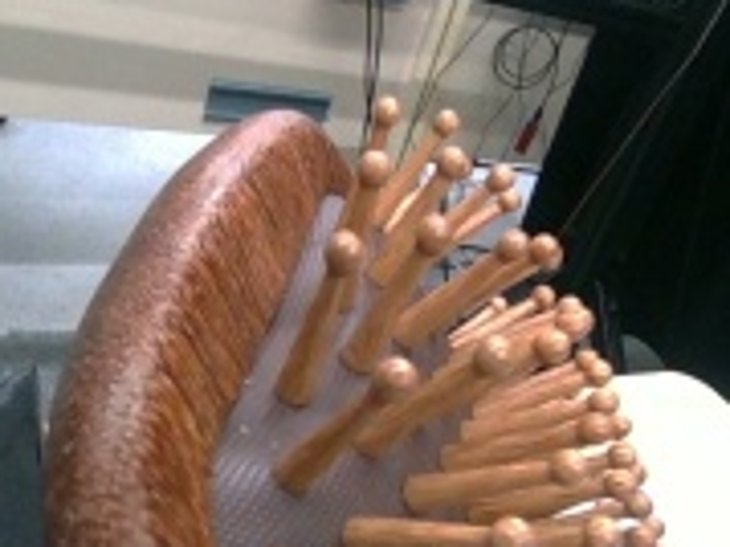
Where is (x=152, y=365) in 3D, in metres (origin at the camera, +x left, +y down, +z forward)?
(0.020, 0.009, 0.084)

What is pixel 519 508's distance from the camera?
10.5 cm

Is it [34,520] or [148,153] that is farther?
[148,153]

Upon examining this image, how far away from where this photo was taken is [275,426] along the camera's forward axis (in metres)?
0.09

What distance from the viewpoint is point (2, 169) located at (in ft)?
5.89

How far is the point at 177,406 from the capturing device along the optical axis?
0.274 ft

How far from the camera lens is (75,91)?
129.6cm

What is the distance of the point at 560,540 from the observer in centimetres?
9.7

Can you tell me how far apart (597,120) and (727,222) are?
302 mm

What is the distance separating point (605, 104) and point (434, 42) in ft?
1.04

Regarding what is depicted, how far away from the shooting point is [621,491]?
106mm

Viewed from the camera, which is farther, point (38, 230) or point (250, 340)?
point (38, 230)

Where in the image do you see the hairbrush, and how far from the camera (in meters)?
[316,528], 0.091 meters

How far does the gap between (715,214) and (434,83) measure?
1.675 feet

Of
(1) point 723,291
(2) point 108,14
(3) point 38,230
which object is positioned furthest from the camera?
(3) point 38,230

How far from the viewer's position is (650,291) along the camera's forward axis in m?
1.48

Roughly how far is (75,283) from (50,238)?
14.7cm

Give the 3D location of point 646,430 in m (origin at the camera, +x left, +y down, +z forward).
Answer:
(-0.152, 0.085, 0.471)
